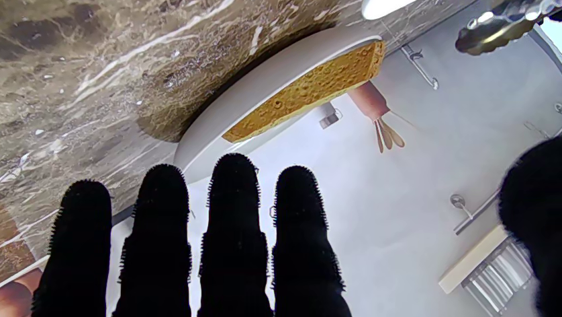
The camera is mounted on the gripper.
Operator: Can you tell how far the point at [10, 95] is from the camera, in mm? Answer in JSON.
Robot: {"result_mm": 144}
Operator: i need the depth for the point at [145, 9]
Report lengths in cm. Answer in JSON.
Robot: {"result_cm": 15.4}
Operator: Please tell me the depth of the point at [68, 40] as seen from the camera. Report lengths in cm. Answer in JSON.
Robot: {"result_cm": 13.9}
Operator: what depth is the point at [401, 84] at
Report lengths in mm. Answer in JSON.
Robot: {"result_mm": 858}
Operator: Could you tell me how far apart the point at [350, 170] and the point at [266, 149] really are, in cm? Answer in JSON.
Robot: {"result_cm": 17.8}
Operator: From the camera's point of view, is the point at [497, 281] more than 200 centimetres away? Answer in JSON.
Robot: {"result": false}
